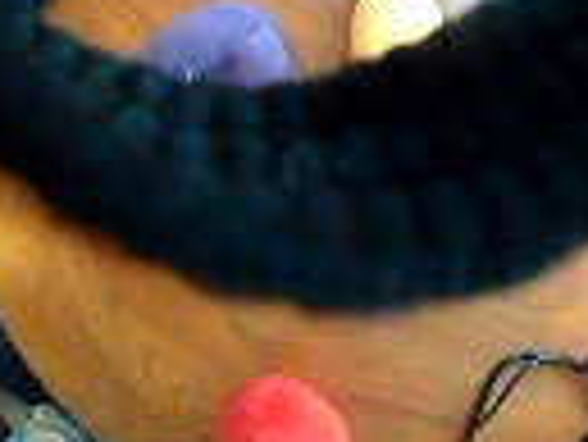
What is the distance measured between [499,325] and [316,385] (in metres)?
0.134

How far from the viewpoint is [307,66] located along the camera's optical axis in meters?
0.242

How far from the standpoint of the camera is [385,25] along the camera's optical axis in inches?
7.28

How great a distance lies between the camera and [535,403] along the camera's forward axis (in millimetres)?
217

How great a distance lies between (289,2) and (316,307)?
224 mm

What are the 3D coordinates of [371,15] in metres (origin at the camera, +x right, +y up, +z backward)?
(0.040, 0.128, -0.193)

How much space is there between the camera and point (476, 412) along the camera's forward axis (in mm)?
225

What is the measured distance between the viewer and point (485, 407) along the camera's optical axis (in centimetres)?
22.4

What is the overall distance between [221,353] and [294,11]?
256 mm

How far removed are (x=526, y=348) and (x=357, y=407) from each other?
0.128m

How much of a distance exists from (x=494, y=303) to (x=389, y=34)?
197mm

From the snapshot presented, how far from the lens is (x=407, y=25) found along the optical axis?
17.8 centimetres

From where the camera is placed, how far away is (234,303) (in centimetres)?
26.3

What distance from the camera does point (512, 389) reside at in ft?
0.716

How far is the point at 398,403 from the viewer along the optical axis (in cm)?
24.1

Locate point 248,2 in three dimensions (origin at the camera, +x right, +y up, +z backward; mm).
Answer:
(-50, 163, -252)

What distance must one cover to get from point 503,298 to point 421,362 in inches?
2.88

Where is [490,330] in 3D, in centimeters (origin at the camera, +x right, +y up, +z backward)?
(12.6, -8.6, -22.3)
